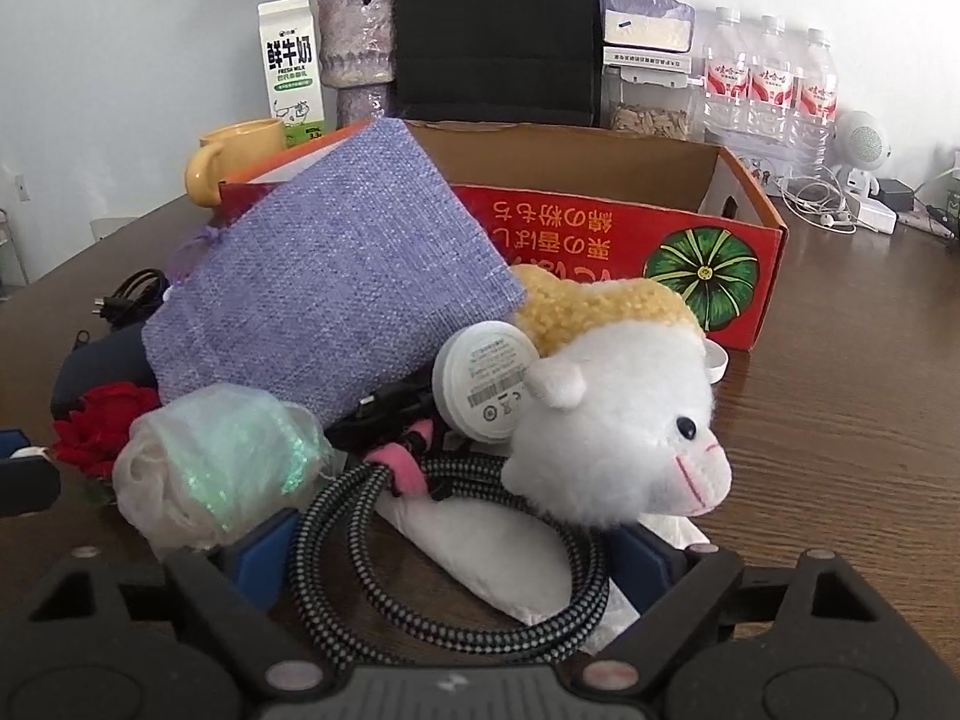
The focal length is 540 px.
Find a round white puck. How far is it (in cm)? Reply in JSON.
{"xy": [490, 379], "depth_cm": 17.4}
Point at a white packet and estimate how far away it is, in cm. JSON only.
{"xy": [490, 548], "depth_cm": 15.9}
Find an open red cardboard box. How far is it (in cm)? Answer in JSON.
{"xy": [706, 245], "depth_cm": 23.0}
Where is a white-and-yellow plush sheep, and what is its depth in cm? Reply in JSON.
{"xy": [619, 419], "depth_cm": 13.0}
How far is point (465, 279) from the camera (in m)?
0.188
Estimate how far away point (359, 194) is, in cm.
19.3
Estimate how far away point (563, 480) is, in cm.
13.4
